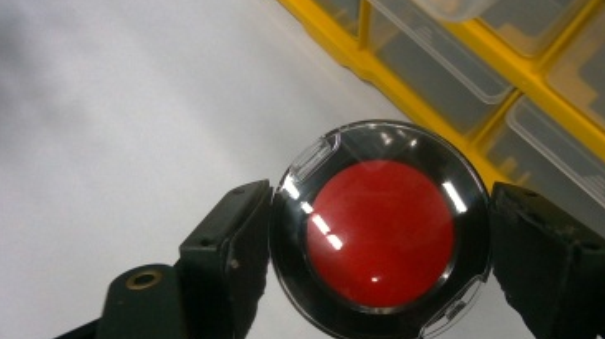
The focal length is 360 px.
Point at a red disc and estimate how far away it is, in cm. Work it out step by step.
Pixel: (381, 217)
Opposite edges: (372, 160), (388, 307)
Apparent size = sqrt((388 - 372)**2 + (307 - 160)**2) = 148 px
True size ~ 3.5 cm
Distance = focal length * true size / apparent size = 360 * 3.5 / 148 = 8.5 cm
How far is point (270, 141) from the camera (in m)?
0.298
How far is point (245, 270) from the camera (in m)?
0.078
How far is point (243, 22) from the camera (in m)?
0.334
